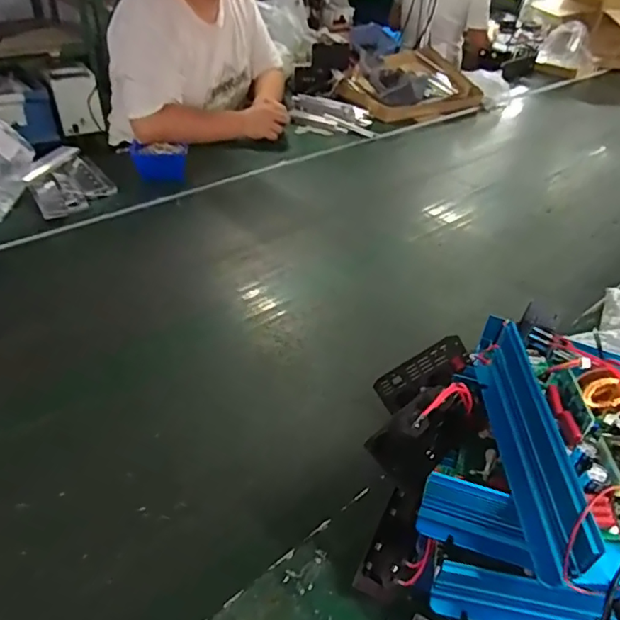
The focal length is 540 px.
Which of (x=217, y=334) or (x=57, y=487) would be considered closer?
(x=57, y=487)

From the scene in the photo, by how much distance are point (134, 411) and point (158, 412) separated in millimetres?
30

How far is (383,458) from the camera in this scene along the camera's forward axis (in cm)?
43.8

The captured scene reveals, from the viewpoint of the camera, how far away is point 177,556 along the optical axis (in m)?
0.549

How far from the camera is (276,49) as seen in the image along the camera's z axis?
5.797 ft

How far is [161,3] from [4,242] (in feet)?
2.356

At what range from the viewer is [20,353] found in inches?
30.22

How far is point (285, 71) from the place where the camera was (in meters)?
1.832

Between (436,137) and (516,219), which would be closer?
(516,219)

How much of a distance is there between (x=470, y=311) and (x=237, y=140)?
2.763ft

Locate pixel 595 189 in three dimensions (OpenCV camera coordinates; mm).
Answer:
(745, -308, 1424)

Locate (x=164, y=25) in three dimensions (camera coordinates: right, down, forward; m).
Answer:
(-0.340, -0.663, 1.385)

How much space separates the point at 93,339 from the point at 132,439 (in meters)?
0.213

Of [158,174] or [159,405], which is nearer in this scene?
[159,405]

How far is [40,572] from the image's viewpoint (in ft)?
1.739

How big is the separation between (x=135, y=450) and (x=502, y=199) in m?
1.071

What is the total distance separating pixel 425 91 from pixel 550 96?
67.3 centimetres

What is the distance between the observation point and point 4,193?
113.8 cm

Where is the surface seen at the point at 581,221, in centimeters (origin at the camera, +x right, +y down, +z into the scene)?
(63.3, -20.2, 126.6)

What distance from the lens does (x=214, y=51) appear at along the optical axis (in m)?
1.541

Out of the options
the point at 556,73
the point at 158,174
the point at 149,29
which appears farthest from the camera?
the point at 556,73

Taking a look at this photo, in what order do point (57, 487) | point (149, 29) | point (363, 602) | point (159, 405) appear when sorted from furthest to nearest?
point (149, 29) → point (159, 405) → point (57, 487) → point (363, 602)

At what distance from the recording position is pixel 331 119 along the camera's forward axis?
1.628 metres
